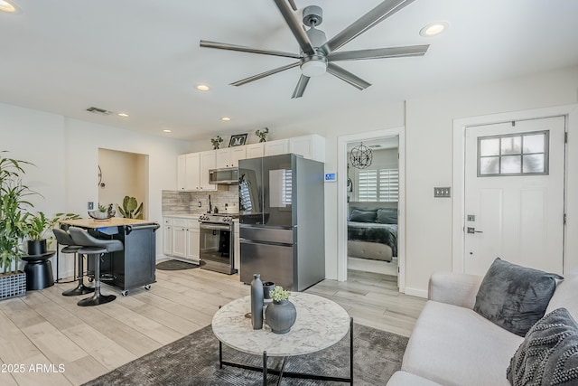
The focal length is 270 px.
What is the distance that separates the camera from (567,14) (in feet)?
6.25

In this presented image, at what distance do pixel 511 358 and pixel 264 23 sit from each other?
2.49 m

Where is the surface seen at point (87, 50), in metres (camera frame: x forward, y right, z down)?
(2.35, -1.73, -1.23)

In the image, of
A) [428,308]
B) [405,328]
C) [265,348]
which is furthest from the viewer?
[405,328]

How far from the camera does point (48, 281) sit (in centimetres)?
378

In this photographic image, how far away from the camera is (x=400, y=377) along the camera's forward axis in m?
1.27

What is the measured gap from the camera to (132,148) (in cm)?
525

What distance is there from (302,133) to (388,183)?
338 cm

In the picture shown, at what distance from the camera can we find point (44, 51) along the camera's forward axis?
237 cm

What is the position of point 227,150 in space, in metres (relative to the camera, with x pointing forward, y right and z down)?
(5.14, -1.16, -0.80)

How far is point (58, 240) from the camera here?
3576 mm

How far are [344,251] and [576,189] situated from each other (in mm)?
2616

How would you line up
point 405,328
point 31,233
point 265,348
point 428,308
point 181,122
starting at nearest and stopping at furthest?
point 265,348, point 428,308, point 405,328, point 31,233, point 181,122

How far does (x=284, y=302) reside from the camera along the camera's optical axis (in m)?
1.71

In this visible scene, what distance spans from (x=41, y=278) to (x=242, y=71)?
12.7ft

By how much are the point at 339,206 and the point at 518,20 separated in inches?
108

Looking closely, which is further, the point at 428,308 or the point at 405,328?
the point at 405,328

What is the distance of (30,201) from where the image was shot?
3953mm

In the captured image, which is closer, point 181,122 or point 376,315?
point 376,315

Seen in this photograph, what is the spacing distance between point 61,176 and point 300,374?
455 cm

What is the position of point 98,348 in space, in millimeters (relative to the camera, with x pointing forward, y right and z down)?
(2277, -1582, 1293)

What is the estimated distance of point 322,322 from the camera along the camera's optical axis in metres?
1.82

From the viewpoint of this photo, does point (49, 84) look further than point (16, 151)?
No
